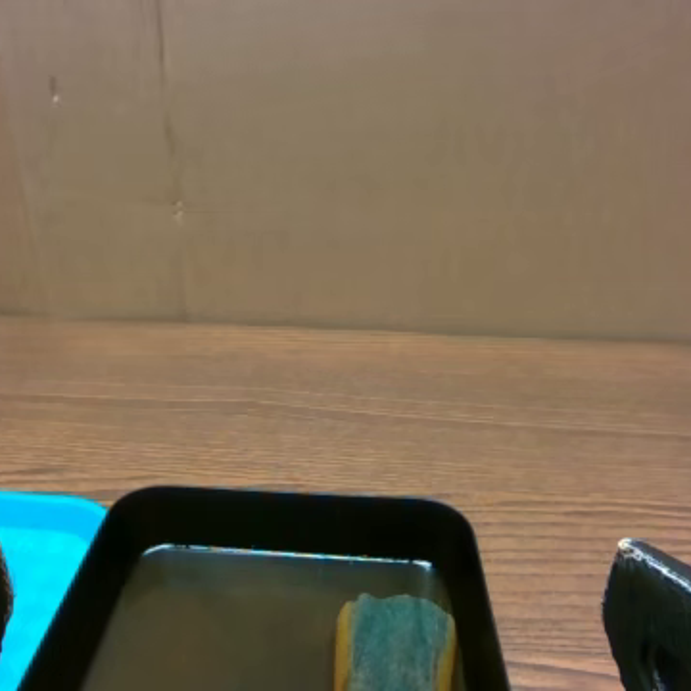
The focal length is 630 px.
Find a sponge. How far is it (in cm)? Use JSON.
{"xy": [396, 630], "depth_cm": 26.9}
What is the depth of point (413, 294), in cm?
62.8
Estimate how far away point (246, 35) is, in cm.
53.2
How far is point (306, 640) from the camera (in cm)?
29.8
